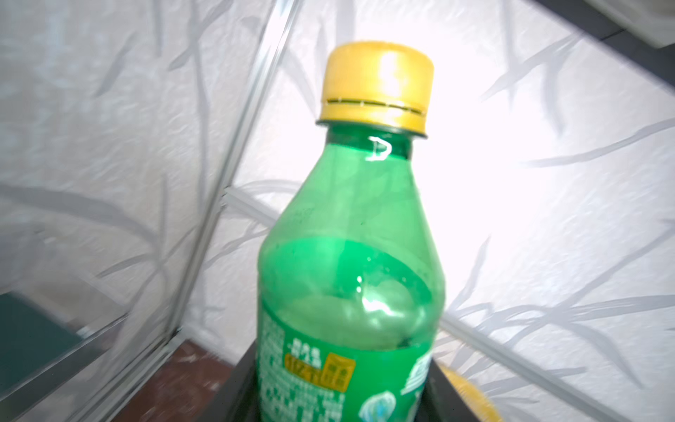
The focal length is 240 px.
Q1. What is the Euclidean distance between the leaf-patterned wall at [109, 128] and the point at [598, 100], in inches?
A1. 29.5

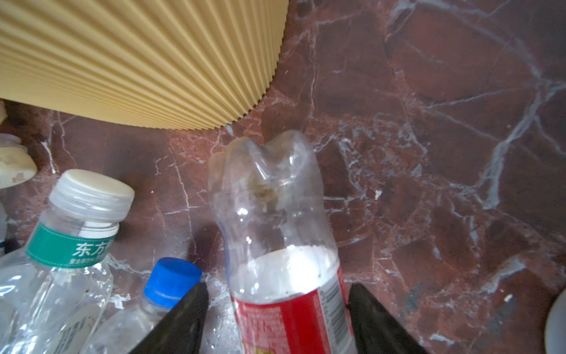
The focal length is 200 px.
Q2. What is the Euclidean distance between the point at [388, 14] and the point at [314, 314], in inches?
A2. 7.0

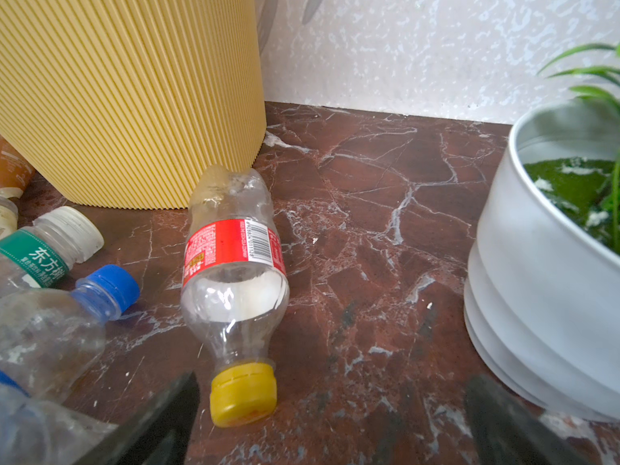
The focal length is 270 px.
Q3. What is the Euclidean distance between the red-labelled bottle at [236, 275] and the fake plant at [579, 301], in inches?
A3. 5.6

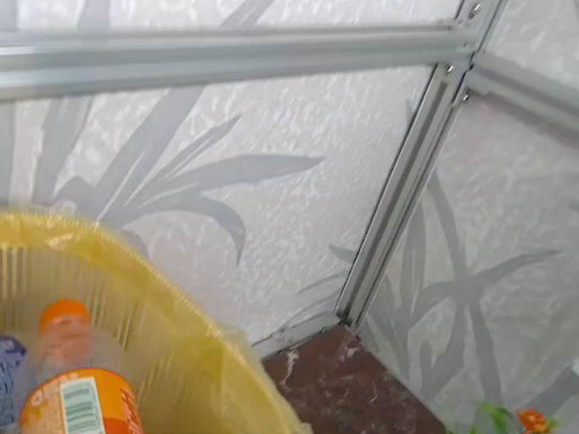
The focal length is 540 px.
Q4. What is the Euclidean distance between the point at [417, 163] and the point at [310, 142], in inches?
A4. 7.2

